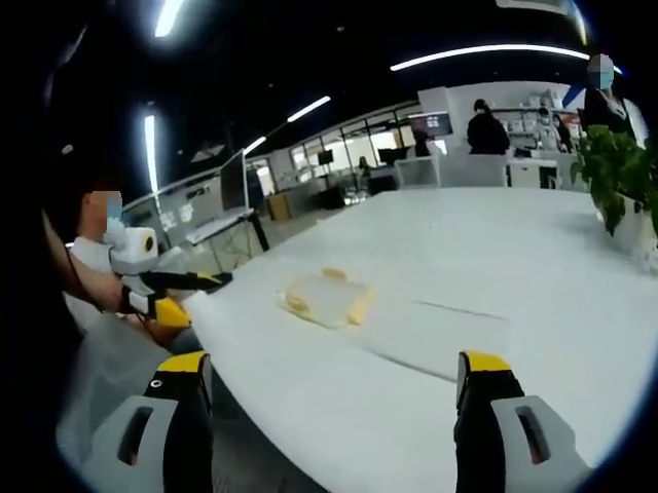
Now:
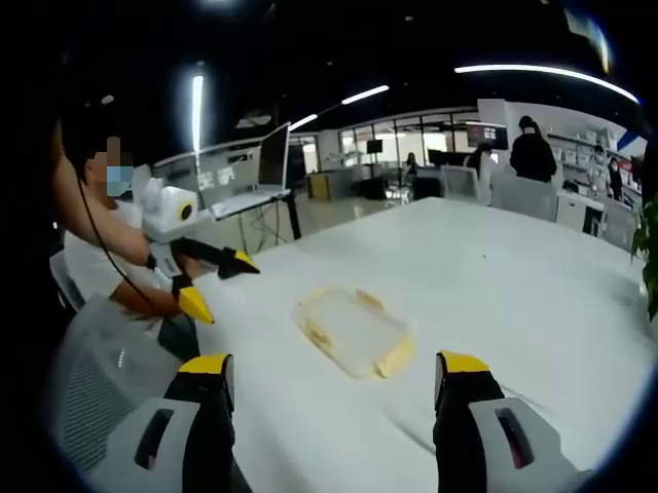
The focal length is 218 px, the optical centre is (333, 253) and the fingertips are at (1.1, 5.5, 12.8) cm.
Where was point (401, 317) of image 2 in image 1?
[364, 281]
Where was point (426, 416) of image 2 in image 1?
[399, 342]
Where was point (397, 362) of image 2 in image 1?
[366, 309]
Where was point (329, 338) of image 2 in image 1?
[305, 303]
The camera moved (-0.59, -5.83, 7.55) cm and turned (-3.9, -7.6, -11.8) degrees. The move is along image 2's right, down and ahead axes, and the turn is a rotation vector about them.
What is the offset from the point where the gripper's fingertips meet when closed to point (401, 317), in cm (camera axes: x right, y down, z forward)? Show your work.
In image 1: (364, 281)
Lens distortion: too large to triangulate
Estimated depth: about 31.3 cm
Right of the camera: about 10.5 cm
Down from the camera: about 9.9 cm
From the fingertips = (right, down, depth) - fingertips = (10.5, 9.9, 31.3) - (1.1, 5.5, 12.8) = (9.4, 4.4, 18.5) cm
Is that point where the fingertips would close? no
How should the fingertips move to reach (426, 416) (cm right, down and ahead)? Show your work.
In image 1: (399, 342)
Lens distortion: too large to triangulate
Estimated depth: about 16.2 cm
Right of the camera: about 9.6 cm
Down from the camera: about 16.8 cm
From the fingertips = (right, down, depth) - fingertips = (9.6, 16.8, 16.2) - (1.1, 5.5, 12.8) = (8.5, 11.3, 3.4) cm
Is that point where the fingertips would close? no
